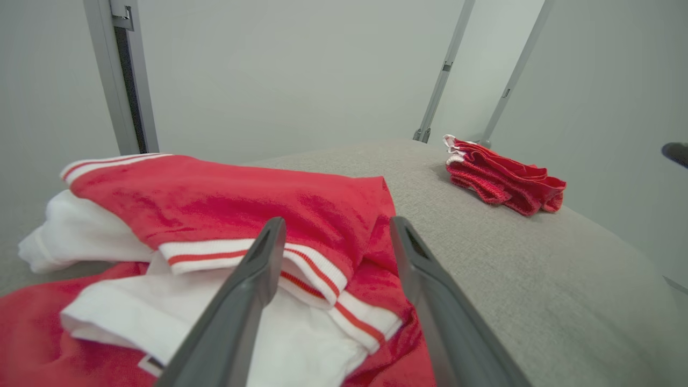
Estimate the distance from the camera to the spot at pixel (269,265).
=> Its depth is about 8.2 cm.
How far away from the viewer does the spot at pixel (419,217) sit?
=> The camera is 29.1 cm from the spot at pixel (419,217).
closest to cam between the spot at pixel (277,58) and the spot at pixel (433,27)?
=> The spot at pixel (277,58) is closer to the camera.
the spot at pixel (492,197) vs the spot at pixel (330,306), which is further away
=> The spot at pixel (492,197) is more distant.
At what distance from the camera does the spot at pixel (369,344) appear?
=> Roughly 11.0 cm from the viewpoint.
